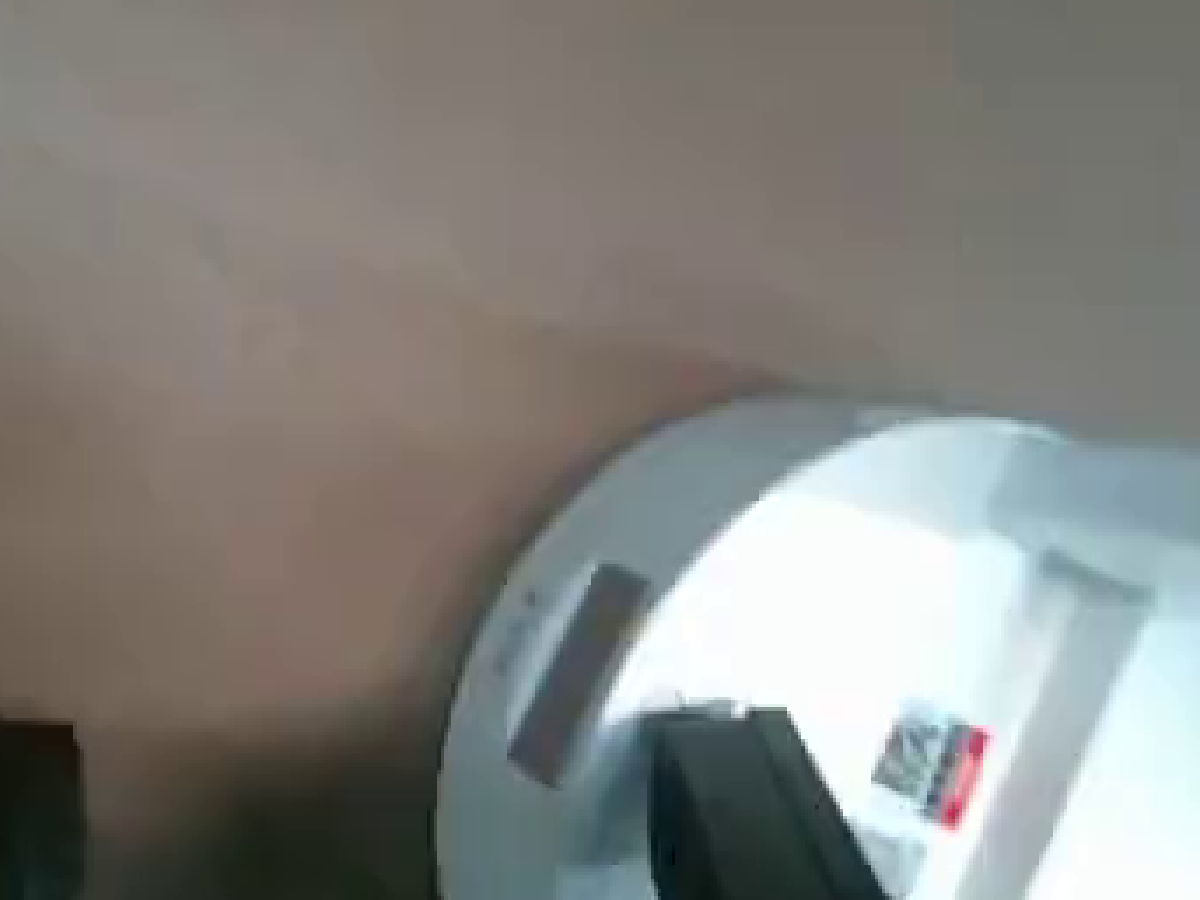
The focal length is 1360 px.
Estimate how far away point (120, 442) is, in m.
0.17
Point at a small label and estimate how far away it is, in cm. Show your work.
Location: (932, 765)
Edge pixels: (910, 811), (951, 714)
Span in the image = √((951 − 910)² + (811 − 714)²) = 105 px
True span ≈ 1.4 cm
Distance = focal length × true span / span in the image = 1360 × 1.4 / 105 = 18.1 cm
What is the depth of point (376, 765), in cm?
18.4
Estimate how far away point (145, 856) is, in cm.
17.2
